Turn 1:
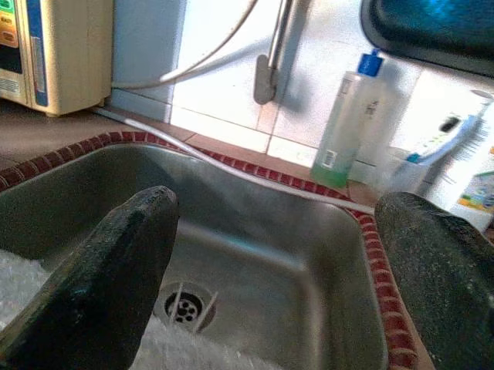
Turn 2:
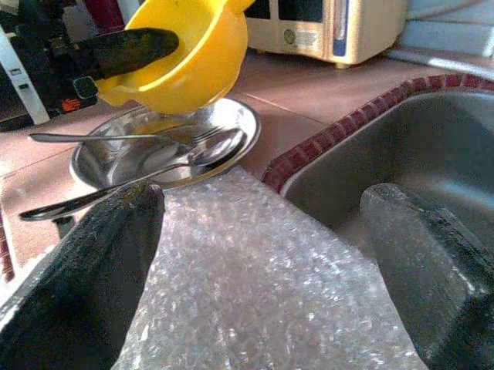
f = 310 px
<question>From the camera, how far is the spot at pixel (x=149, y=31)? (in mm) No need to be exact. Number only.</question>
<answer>250</answer>
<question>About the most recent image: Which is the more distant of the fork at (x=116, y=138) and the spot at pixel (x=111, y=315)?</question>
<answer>fork at (x=116, y=138)</answer>
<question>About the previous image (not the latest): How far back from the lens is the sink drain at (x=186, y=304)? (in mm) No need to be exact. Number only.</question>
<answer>428</answer>
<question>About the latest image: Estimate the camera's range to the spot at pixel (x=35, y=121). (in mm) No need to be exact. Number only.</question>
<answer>217</answer>
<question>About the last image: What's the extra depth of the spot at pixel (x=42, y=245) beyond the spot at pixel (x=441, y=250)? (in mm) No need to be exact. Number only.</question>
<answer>163</answer>
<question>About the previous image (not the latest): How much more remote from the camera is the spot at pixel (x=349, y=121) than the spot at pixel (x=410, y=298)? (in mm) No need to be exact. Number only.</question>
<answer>376</answer>
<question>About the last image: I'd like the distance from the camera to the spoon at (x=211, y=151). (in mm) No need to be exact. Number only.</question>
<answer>273</answer>
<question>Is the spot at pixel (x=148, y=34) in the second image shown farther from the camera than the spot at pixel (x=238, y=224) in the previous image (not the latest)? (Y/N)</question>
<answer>N</answer>
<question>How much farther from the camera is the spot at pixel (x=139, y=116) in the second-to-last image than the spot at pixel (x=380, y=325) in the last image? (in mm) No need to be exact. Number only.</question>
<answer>452</answer>
